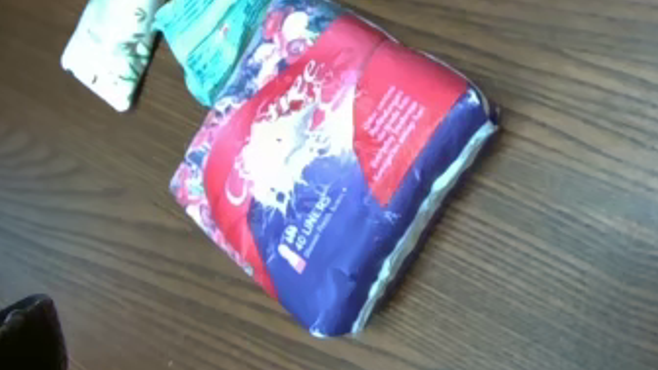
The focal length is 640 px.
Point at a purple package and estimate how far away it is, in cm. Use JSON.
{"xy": [347, 128], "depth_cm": 28.4}
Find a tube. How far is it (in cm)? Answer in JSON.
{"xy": [108, 49], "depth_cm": 42.7}
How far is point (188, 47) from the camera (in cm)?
38.5
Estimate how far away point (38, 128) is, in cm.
49.0
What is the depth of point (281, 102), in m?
0.298
